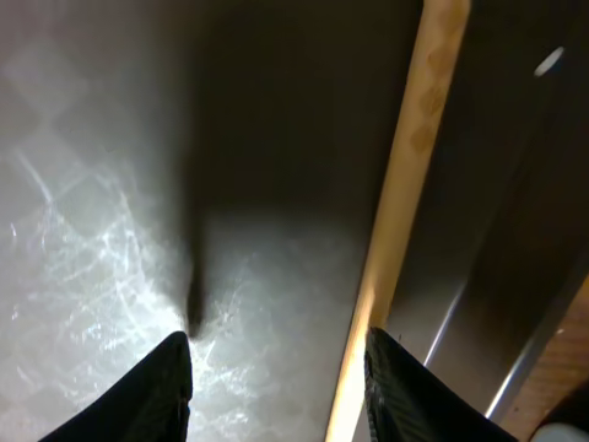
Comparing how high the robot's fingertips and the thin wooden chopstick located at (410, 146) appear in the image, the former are lower.
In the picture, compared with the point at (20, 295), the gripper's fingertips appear lower.
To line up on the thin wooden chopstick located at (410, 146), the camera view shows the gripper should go up.
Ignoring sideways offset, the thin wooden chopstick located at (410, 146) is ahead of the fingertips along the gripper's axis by 1 centimeter.
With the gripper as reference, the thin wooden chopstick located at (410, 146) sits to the right.
